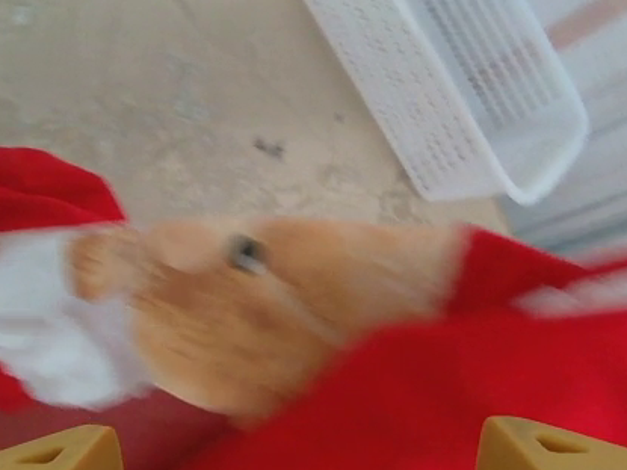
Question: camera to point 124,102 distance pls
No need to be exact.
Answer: roughly 39cm

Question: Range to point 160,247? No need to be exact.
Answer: roughly 17cm

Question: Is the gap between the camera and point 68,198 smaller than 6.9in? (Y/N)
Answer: N

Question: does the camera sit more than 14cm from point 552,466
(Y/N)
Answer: N

